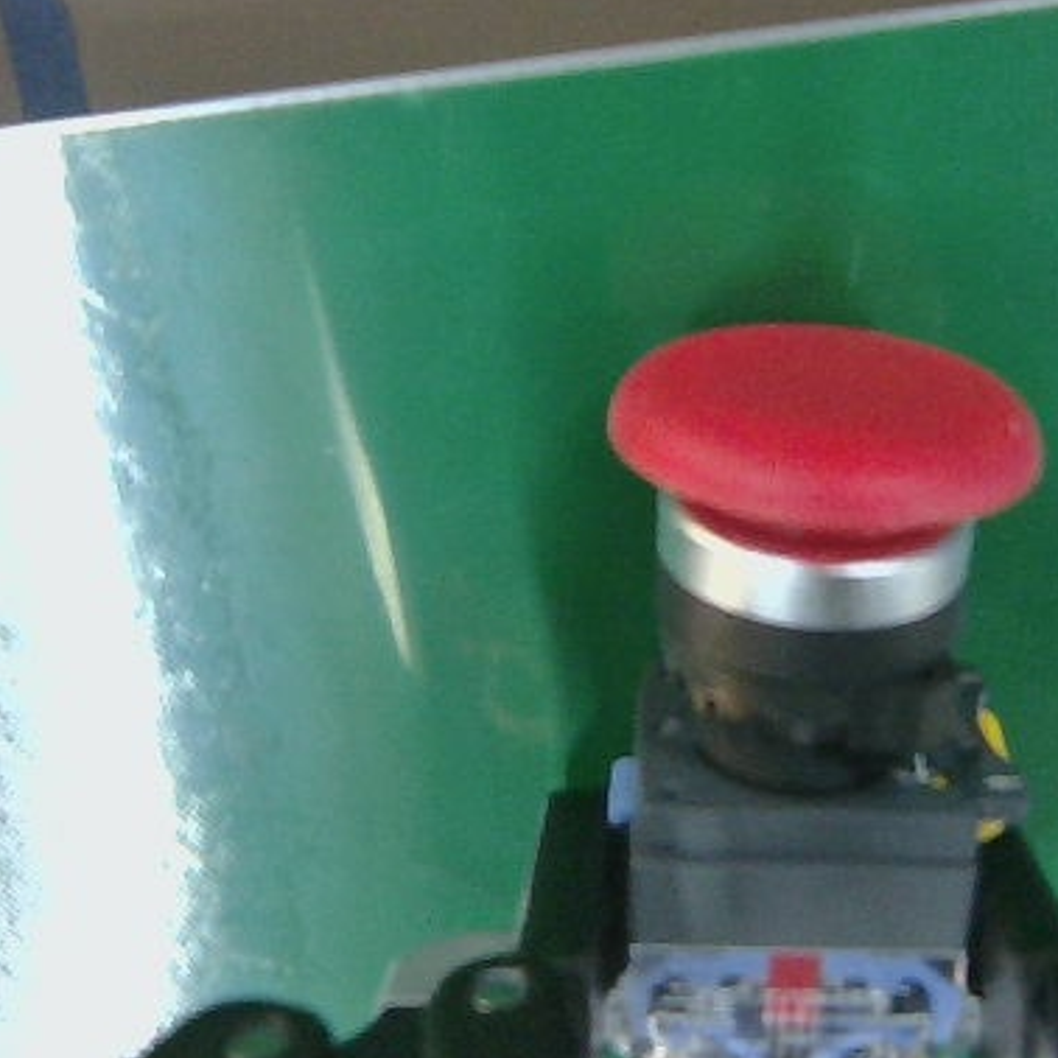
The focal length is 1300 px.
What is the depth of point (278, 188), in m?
0.13
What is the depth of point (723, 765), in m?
0.13
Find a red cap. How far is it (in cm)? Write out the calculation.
Location: (827, 443)
Endpoints: (614, 442), (1039, 442)
Apparent size = 1039 - 614 = 425 px
Actual size: about 4.1 cm
Distance = focal length * actual size / apparent size = 1300 * 4.1 / 425 = 12.5 cm
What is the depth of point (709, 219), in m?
0.13
